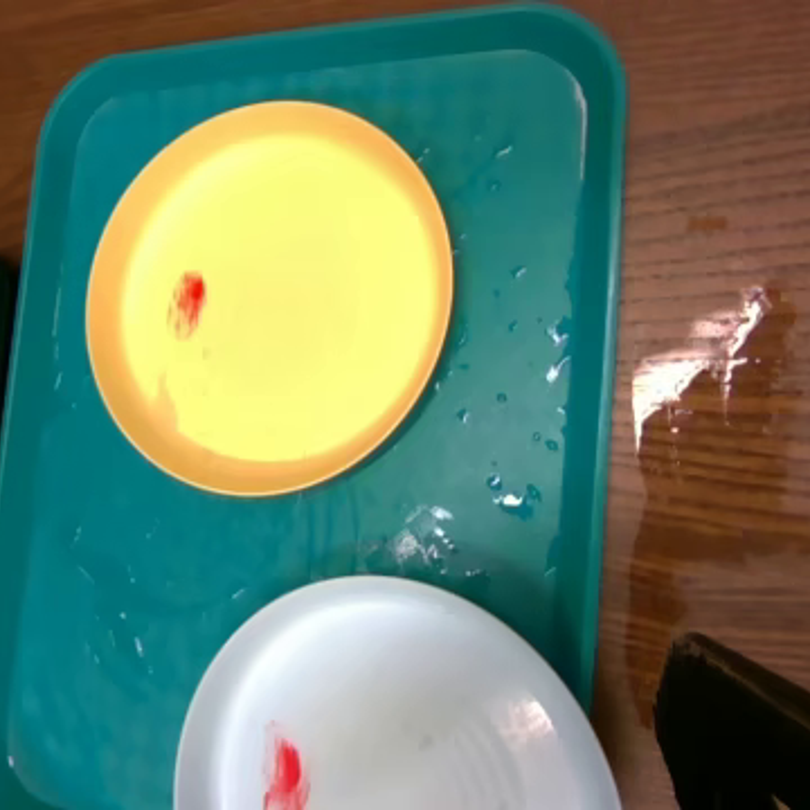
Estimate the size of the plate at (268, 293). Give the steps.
True span ~ 18.8 cm
Edge pixels: (268, 102), (268, 493)
Span in the image = 493 - 102 = 391 px
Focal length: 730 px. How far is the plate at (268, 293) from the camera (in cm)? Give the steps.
Distance from the camera = focal length * true span / span in the image = 730 * 18.8 / 391 = 35.1 cm
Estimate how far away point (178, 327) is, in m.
0.37
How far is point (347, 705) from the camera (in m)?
0.32
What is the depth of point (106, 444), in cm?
38.5
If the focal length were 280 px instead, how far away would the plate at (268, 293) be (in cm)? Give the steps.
Distance from the camera = focal length * true span / span in the image = 280 * 18.8 / 391 = 13.5 cm
